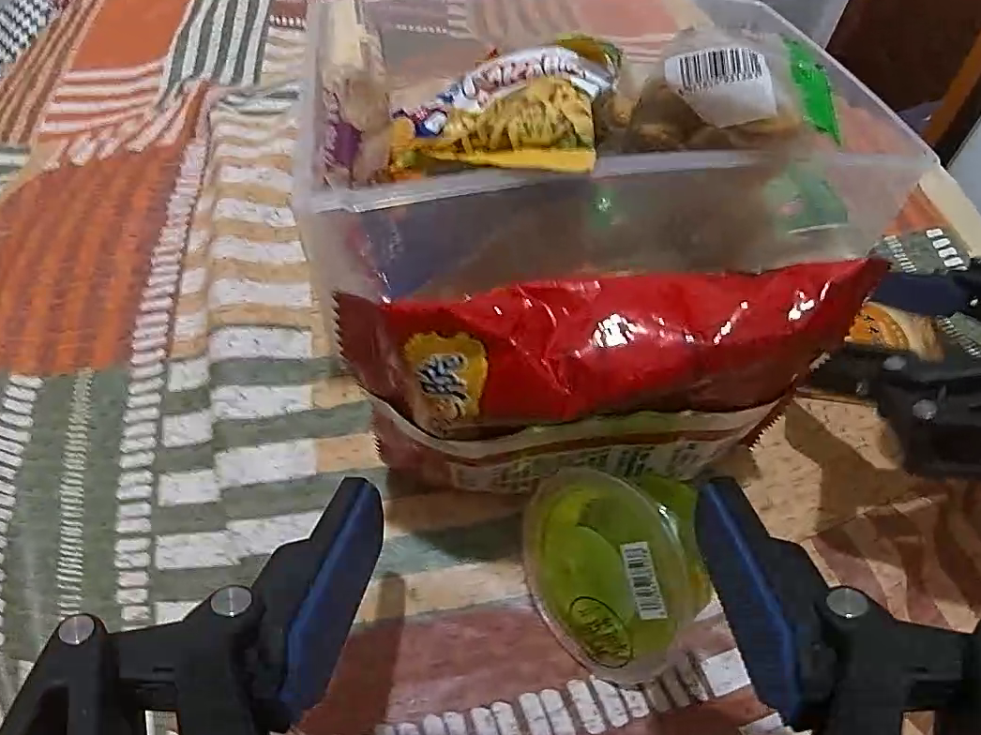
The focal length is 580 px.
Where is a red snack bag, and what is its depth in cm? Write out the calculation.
Pixel: (559, 348)
Edges: (609, 276), (619, 413)
Size in pixels = √((619 - 609)² + (413 - 276)²) = 137 px
True size ≈ 2.7 cm
Depth = focal length × true size / size in pixels = 580 × 2.7 / 137 = 11.4 cm
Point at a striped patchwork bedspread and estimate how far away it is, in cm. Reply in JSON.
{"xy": [96, 398], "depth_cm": 18.5}
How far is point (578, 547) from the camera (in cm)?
13.7
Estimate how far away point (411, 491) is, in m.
0.170
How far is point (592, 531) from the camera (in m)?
0.135
